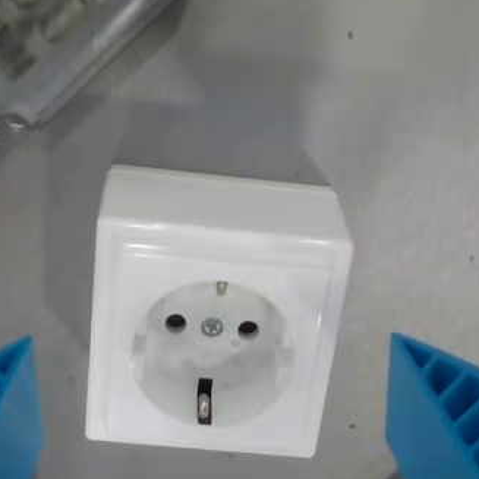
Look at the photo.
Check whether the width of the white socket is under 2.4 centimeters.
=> No
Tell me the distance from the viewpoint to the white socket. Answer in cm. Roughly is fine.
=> About 21 centimeters
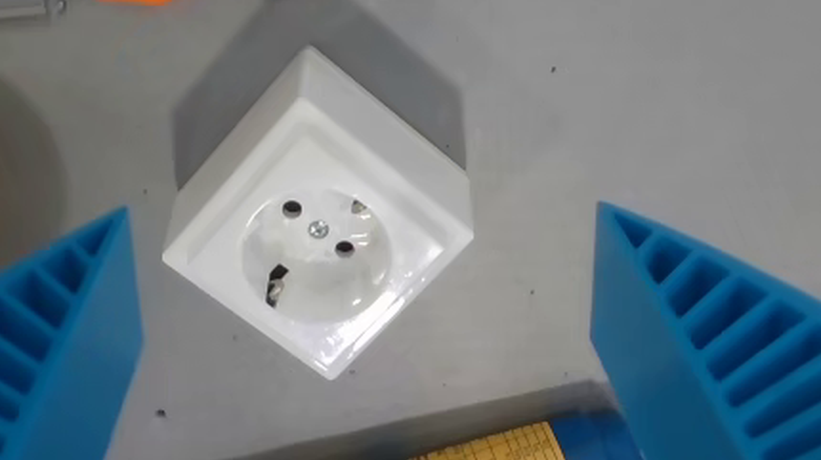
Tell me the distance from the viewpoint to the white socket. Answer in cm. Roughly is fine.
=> About 32 centimeters
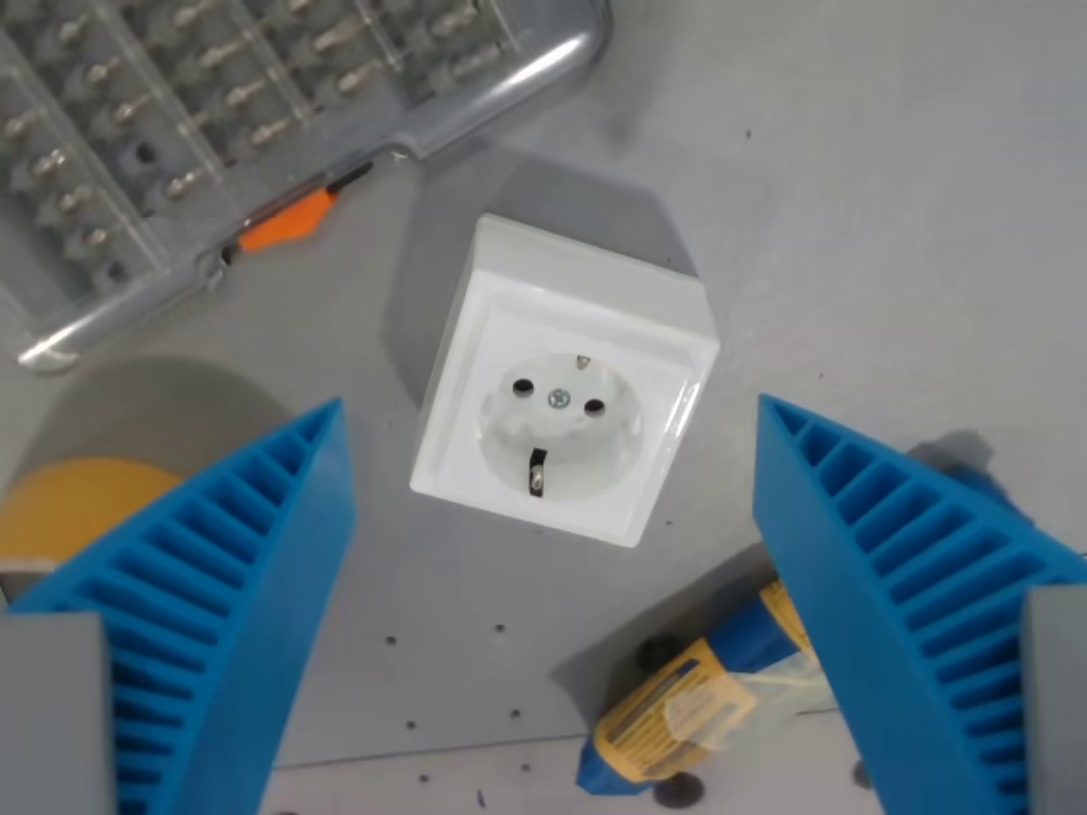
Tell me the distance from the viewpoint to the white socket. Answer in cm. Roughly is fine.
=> About 24 centimeters
